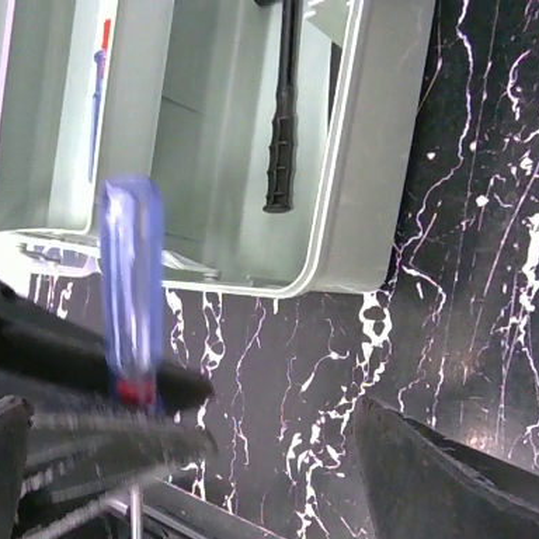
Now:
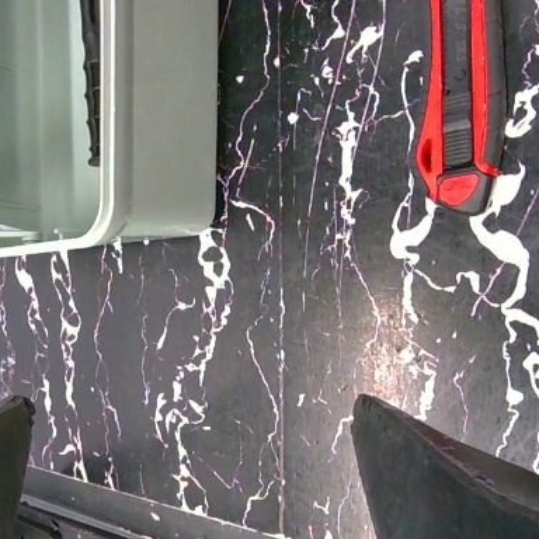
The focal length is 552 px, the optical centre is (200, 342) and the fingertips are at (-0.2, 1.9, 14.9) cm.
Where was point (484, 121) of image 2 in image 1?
out of view
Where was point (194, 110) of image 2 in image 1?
[386, 182]
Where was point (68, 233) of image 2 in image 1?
[255, 280]
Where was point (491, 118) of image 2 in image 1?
out of view
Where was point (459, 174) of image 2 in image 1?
out of view
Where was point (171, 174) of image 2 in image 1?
[360, 241]
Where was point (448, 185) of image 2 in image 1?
out of view
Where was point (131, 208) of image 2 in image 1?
[325, 272]
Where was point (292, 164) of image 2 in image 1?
[474, 244]
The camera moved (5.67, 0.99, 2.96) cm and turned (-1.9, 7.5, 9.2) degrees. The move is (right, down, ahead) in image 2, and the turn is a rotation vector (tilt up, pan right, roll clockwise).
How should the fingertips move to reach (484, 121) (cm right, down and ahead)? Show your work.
In image 1: out of view, so can't triangulate
Estimated depth ~ 24.2 cm
Right of the camera ~ 12.6 cm
Down from the camera ~ -9.9 cm
From the fingertips = (right, down, depth) - fingertips = (12.6, -9.9, 24.2) - (-0.2, 1.9, 14.9) = (12.8, -11.8, 9.3) cm
If I closed now, would that point be between the fingertips? no
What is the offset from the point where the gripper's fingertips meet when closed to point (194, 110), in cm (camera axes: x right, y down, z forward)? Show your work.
In image 1: (386, 182)
Lens distortion: small
Without the rotation = (386, 182) rotated by (1.9, -7.5, -9.2) degrees = (282, 146)
Shift in x = 282 - 194 = 88 px
Pixels from centre = 282 - 200 = 82 px
Depth = (focal length * move right - pixels from centre * move ahead) / shift = (552 * 5.67 - 82 * 2.96) / 88 = (3129.84 - 242.72) / 88 = 2887.12 / 88 = 32.8 cm
Right of the camera = (x - centre x) * depth / focal length = (194 - 200) * 32.8 / 552 = -0.4 cm
Down from the camera = (y - centre y) * depth / focal length = (110 - 342) * 32.8 / 552 = -13.8 cm
From the fingertips = (right, down, depth) - fingertips = (-0.4, -13.8, 32.8) - (-0.2, 1.9, 14.9) = (-0.2, -15.7, 17.9) cm
If I closed now, would that point be between the fingertips? no
